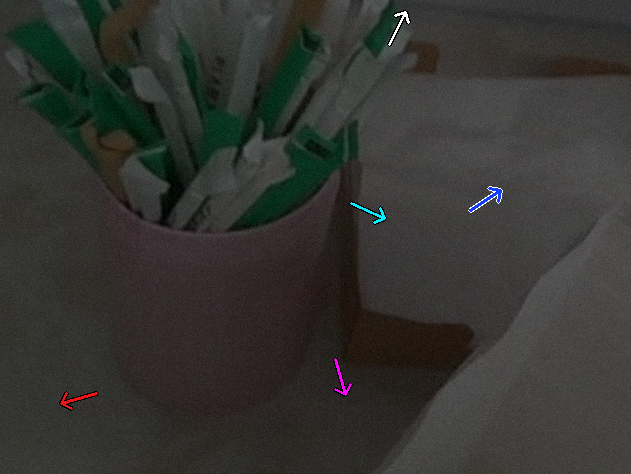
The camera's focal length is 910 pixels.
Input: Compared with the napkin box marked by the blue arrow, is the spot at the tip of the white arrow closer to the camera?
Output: Nope.
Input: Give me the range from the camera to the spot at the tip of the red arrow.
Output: About 48.5 centimetres.
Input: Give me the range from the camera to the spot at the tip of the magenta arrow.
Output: About 50.2 centimetres.
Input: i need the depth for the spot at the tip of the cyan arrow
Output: About 51.5 centimetres.
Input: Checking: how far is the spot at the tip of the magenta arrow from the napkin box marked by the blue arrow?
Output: About 15.2 centimetres.
